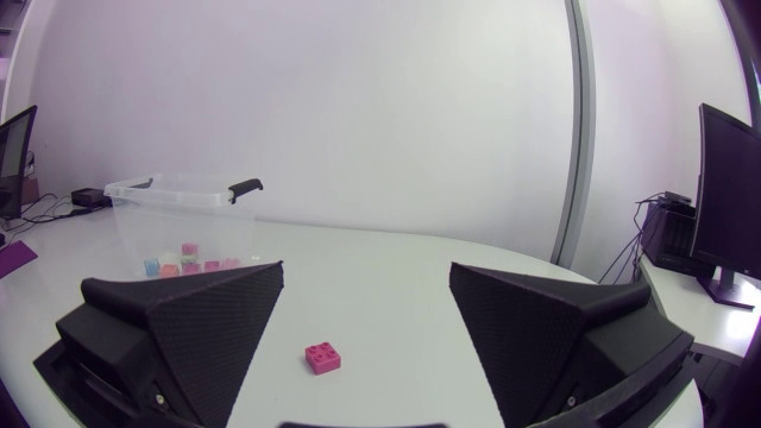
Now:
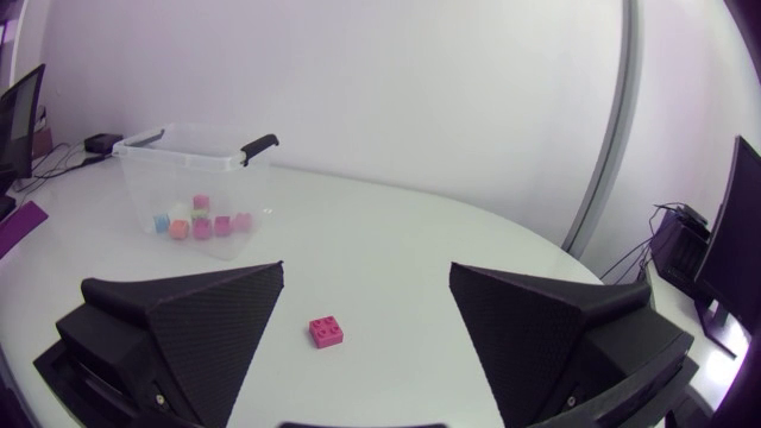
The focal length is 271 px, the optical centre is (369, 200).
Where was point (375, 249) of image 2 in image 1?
[363, 283]
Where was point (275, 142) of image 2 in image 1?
[259, 186]
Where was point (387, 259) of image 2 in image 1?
[376, 291]
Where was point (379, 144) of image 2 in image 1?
[358, 190]
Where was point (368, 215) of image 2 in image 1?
[353, 256]
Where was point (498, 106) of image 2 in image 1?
[466, 138]
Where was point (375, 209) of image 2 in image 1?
[360, 250]
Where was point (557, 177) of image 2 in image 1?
[533, 197]
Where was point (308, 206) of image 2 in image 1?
[294, 252]
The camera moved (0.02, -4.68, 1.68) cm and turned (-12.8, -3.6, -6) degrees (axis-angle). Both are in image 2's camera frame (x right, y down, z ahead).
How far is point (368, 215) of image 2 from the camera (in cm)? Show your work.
In image 1: (353, 256)
Lens distortion: small
Without the rotation = (353, 256) rotated by (12.8, 3.6, 6) degrees = (368, 194)
Shift in y = 194 − 215 = -21 px
Pixels from centre = 194 − 200 = -6 px
Depth = (focal length × move down − pixels from centre × move ahead) / shift = (271 × (-4.68) − (-6) × 1.68) / (-21) = (-1268.28 − (-10.08)) / (-21) = -1258.2 / (-21) = 59.9 cm
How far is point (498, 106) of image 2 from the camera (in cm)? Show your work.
In image 1: (466, 138)
Lens distortion: too large to triangulate
Estimated depth ≈ 66.0 cm
